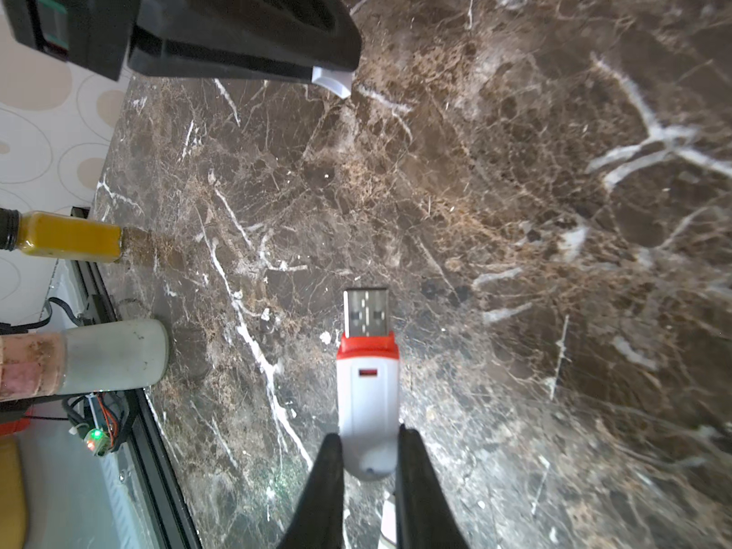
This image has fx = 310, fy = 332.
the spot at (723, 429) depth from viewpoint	0.105m
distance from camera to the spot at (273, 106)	0.257m
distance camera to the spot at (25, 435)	0.585m
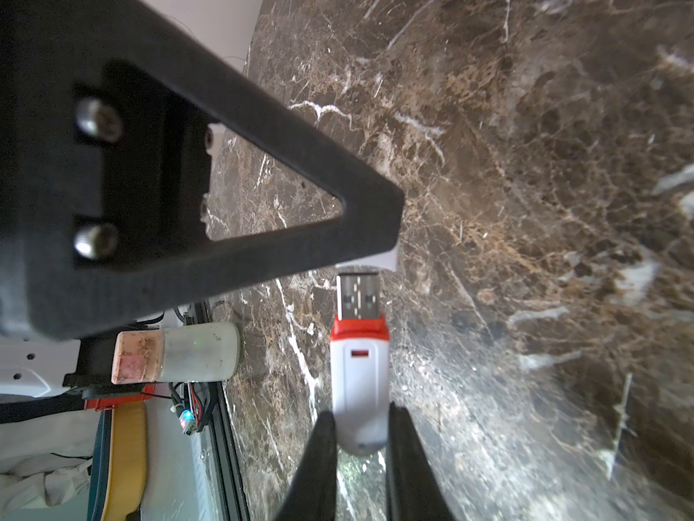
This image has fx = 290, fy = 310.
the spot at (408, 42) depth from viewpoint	0.199m
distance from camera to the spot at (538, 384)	0.115m
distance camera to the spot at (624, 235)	0.100m
